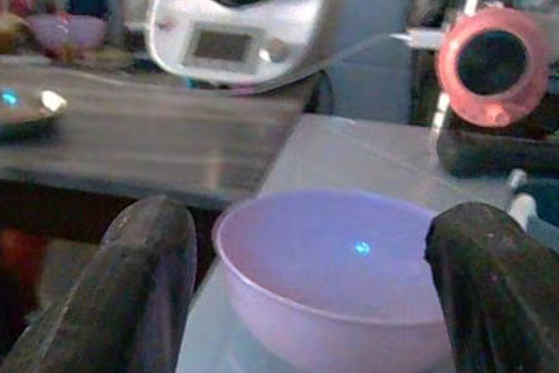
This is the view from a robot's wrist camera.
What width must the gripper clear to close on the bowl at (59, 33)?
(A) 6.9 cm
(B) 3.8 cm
A
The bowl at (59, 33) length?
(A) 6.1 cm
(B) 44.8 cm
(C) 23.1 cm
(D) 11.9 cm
D
